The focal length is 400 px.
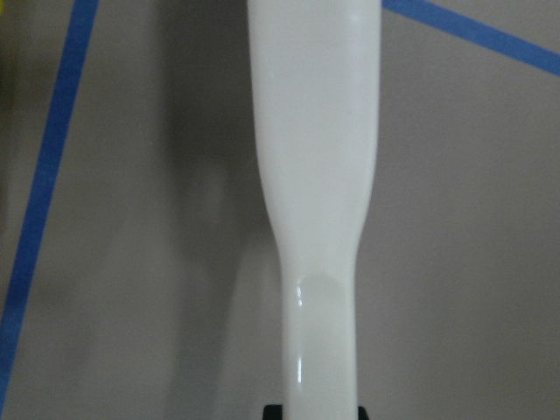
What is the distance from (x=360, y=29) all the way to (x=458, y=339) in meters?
0.192

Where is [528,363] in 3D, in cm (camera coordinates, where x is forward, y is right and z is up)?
(24.1, 14.8, -9.3)

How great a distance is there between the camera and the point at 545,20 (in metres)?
0.202

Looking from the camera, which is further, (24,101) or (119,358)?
(119,358)

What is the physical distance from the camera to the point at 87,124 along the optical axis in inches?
7.28

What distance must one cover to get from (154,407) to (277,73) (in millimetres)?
191

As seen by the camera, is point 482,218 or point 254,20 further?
point 482,218

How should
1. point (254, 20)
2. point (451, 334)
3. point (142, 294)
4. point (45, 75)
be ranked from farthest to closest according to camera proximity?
point (451, 334) > point (142, 294) > point (45, 75) > point (254, 20)

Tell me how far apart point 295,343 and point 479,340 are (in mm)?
166

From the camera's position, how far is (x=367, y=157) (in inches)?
4.47

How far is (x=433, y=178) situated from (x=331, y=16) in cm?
12.8

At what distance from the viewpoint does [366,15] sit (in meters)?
0.110

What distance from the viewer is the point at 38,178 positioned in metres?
0.188

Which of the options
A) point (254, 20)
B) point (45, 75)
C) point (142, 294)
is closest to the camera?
point (254, 20)

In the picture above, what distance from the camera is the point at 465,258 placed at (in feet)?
0.729

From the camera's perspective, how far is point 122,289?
20.2 cm

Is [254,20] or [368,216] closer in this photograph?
[254,20]

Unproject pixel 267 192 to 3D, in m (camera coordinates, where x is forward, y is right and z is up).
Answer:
(0.116, -0.004, 0.005)

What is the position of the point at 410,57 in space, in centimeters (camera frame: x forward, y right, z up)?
(19.7, 6.3, 7.4)

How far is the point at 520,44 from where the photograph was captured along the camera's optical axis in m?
0.203

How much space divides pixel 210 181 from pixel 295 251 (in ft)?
0.314

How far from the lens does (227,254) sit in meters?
0.205

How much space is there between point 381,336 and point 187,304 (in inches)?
4.23
